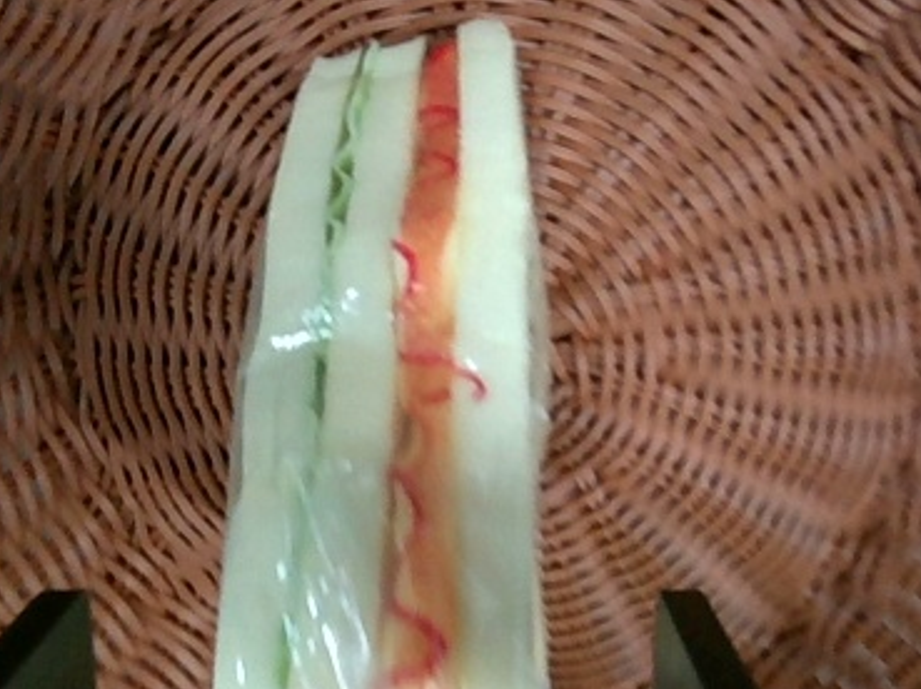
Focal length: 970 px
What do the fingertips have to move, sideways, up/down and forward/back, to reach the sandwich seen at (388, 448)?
left by 0.4 centimetres, up by 3.1 centimetres, back by 0.2 centimetres

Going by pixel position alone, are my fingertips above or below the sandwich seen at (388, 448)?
below

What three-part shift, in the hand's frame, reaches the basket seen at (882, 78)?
right by 10.2 centimetres, up by 9.5 centimetres, forward by 7.2 centimetres

